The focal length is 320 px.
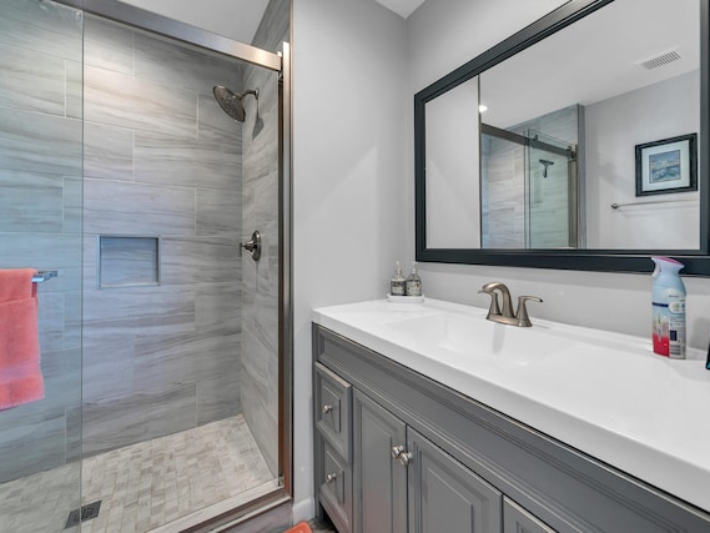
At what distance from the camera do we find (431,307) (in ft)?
4.61

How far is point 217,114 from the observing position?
2.04m

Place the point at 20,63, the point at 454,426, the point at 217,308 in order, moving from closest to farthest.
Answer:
1. the point at 454,426
2. the point at 20,63
3. the point at 217,308

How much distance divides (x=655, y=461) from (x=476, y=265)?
975 millimetres

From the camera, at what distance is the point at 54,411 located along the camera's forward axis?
3.46ft

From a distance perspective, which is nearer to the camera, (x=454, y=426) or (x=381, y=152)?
(x=454, y=426)

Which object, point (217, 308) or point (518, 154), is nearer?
point (518, 154)

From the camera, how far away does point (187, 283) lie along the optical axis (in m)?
1.98

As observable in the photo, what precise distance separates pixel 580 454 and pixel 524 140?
106cm

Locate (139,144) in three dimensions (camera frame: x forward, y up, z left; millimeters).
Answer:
(1824, 693, 1225)

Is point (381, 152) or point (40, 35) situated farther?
point (381, 152)

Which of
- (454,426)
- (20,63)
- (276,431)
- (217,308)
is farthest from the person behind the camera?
(217,308)

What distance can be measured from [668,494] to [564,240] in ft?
2.60

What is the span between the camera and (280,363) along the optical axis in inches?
54.5

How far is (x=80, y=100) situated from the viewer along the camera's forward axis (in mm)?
1118

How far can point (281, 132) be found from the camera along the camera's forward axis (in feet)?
4.44

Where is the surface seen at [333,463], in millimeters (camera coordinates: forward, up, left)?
(1219, -747, 80)

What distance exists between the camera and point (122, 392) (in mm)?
1815

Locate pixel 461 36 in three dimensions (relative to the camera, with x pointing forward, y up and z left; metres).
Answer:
(1.38, 0.98, -0.45)

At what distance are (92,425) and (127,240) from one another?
102 centimetres

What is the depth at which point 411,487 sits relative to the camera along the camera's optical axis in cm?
86

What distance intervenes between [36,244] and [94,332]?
35.9 inches

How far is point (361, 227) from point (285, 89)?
0.66m
